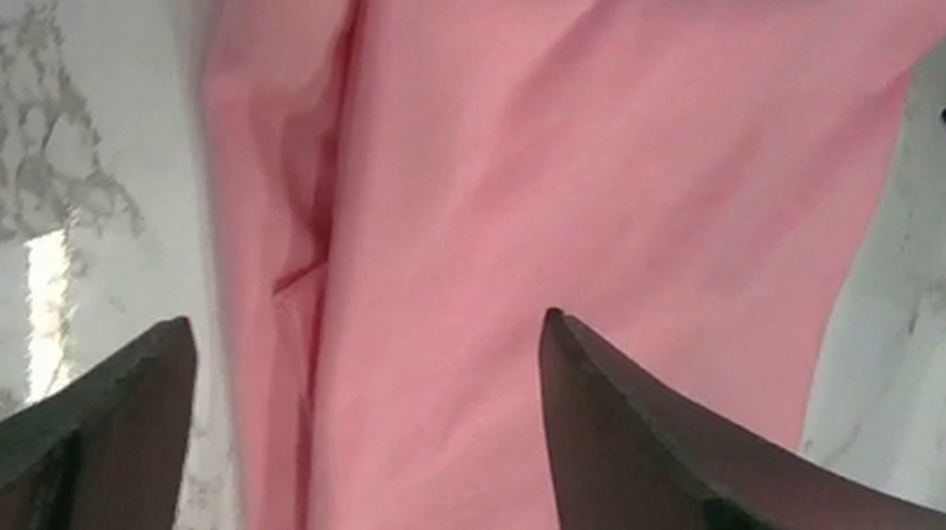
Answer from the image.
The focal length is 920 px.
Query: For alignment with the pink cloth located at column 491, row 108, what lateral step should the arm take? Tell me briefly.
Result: Around 2.7cm to the right.
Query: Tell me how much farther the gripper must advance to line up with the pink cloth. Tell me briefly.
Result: Estimated 6.1cm.
